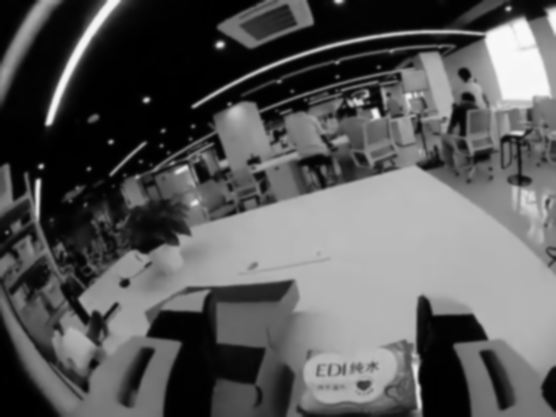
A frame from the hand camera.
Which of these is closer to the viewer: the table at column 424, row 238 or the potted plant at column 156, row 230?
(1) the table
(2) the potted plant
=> (1) the table
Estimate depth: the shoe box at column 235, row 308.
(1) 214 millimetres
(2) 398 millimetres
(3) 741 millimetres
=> (2) 398 millimetres
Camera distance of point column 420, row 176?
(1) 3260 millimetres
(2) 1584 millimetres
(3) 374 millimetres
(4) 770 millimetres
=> (4) 770 millimetres
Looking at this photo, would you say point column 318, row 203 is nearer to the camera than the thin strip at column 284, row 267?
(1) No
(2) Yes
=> (1) No
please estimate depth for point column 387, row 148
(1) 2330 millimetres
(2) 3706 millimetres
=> (1) 2330 millimetres
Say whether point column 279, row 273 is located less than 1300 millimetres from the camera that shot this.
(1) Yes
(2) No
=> (1) Yes
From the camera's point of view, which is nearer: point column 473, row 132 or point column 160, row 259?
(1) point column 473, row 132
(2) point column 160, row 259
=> (2) point column 160, row 259
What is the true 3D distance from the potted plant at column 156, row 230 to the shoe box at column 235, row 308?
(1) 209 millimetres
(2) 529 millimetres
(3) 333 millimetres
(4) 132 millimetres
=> (2) 529 millimetres
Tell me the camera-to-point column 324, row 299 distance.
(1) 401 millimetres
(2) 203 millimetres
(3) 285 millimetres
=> (1) 401 millimetres
